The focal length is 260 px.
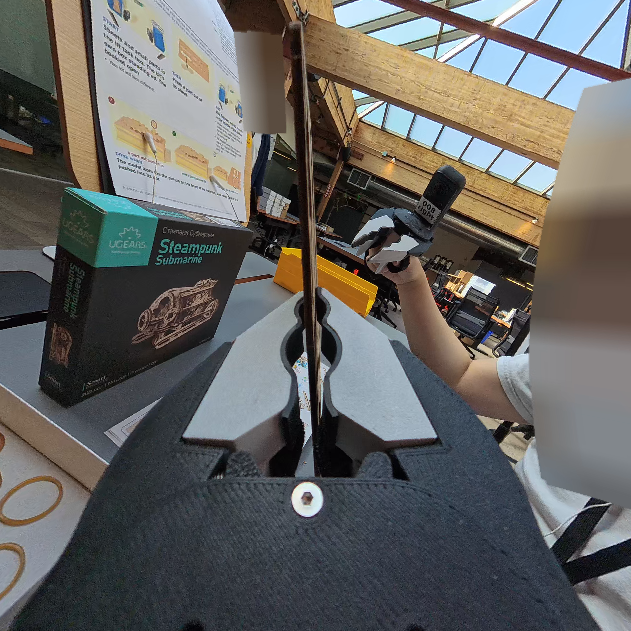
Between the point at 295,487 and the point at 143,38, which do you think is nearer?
the point at 295,487

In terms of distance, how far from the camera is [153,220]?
0.20 m

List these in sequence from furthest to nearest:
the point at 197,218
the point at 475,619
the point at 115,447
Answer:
the point at 197,218 → the point at 115,447 → the point at 475,619

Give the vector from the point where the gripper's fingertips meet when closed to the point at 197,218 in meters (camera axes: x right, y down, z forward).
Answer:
(-0.114, -0.080, 0.104)

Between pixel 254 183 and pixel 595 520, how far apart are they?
254.4 centimetres

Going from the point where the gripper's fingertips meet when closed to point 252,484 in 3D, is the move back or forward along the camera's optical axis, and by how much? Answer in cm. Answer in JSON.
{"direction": "back", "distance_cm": 10.0}

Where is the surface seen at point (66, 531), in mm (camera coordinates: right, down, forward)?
(-148, 129, 158)

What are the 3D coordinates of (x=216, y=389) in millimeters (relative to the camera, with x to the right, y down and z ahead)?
(-29, 22, 78)

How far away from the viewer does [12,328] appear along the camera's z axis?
10.42 inches

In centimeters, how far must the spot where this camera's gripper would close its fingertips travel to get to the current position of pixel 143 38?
40.7

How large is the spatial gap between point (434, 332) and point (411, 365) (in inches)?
17.66

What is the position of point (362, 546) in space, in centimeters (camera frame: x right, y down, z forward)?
(0.8, 3.9, 4.4)

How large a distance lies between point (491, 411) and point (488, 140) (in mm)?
4717

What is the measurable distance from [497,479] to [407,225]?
405 mm

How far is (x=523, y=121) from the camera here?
11.495 feet

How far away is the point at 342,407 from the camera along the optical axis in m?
0.07

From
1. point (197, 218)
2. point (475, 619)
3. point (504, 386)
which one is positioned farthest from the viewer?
point (504, 386)

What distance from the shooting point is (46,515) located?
0.16m

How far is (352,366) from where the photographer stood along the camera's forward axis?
85mm

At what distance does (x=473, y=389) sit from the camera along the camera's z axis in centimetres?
47.3

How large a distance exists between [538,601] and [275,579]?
0.04m

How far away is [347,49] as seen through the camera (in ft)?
12.53

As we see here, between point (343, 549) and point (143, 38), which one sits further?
point (143, 38)

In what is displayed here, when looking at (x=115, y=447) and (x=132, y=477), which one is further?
(x=115, y=447)

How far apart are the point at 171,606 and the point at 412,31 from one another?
6.97 metres

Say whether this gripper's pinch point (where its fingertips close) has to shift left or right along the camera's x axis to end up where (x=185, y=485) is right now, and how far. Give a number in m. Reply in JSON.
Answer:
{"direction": "left", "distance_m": 0.027}

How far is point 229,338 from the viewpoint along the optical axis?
41.8 cm
